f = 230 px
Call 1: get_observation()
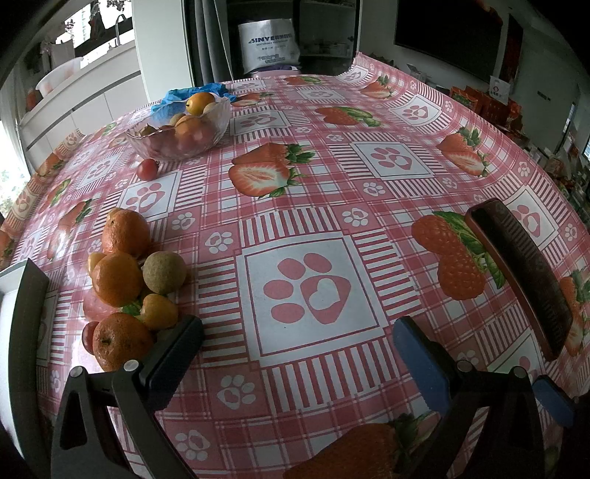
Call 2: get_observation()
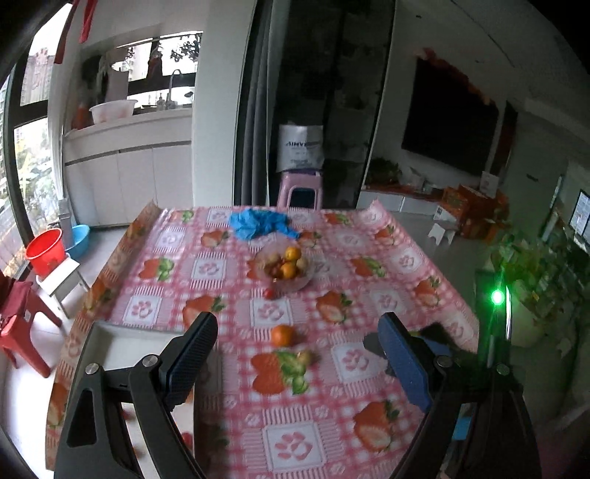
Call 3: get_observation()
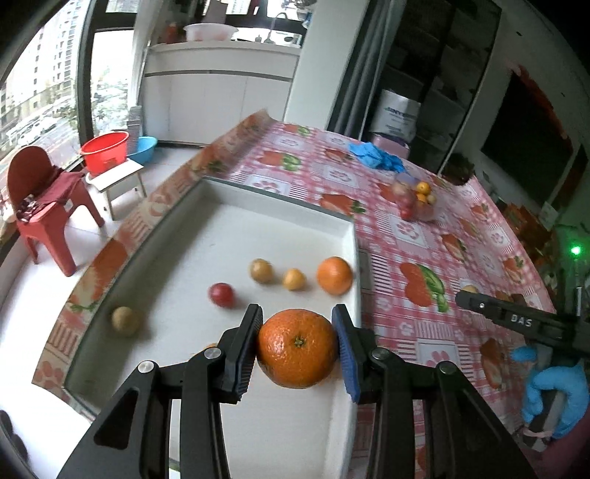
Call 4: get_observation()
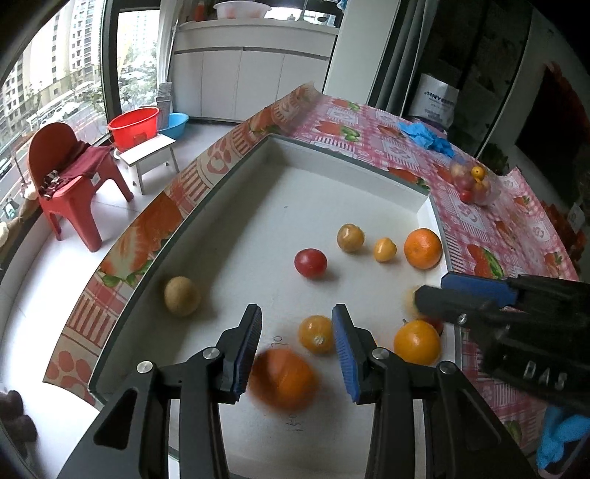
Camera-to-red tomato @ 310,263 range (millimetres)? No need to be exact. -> Looking through the camera, the red tomato @ 310,263 is about 157 millimeters away.
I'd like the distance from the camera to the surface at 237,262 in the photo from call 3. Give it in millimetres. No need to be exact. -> The surface at 237,262 in the photo from call 3 lies at roughly 235 millimeters from the camera.
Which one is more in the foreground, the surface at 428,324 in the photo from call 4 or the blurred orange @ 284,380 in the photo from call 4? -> Of the surface at 428,324 in the photo from call 4 and the blurred orange @ 284,380 in the photo from call 4, the shallower in depth is the blurred orange @ 284,380 in the photo from call 4.
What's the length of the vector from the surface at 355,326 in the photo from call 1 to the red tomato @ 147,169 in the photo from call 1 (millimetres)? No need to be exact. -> In the real scene, the surface at 355,326 in the photo from call 1 and the red tomato @ 147,169 in the photo from call 1 are separated by 231 millimeters, point to point.
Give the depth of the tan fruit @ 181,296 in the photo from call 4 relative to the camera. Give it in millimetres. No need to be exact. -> The distance from the camera to the tan fruit @ 181,296 in the photo from call 4 is 121 millimeters.
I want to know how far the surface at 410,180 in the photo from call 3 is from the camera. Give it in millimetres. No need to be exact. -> The estimated depth of the surface at 410,180 in the photo from call 3 from the camera is 441 millimeters.
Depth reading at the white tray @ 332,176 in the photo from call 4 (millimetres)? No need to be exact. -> The z-distance from the camera to the white tray @ 332,176 in the photo from call 4 is 261 millimeters.
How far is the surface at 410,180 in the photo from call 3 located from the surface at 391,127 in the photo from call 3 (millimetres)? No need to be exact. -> The direct distance between the surface at 410,180 in the photo from call 3 and the surface at 391,127 in the photo from call 3 works out to 1054 millimeters.
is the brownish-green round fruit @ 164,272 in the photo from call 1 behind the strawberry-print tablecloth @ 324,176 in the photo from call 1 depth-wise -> no
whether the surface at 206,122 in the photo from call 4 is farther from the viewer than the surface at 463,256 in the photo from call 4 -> yes
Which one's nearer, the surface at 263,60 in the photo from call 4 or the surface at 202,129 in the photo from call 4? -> Between the surface at 263,60 in the photo from call 4 and the surface at 202,129 in the photo from call 4, the one that comes first in depth is the surface at 263,60 in the photo from call 4.
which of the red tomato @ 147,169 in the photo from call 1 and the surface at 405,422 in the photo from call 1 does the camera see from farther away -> Out of the red tomato @ 147,169 in the photo from call 1 and the surface at 405,422 in the photo from call 1, the one further from the camera is the red tomato @ 147,169 in the photo from call 1.
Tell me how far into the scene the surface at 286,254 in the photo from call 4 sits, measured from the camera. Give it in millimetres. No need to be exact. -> Measured from the camera, the surface at 286,254 in the photo from call 4 is 181 millimeters away.
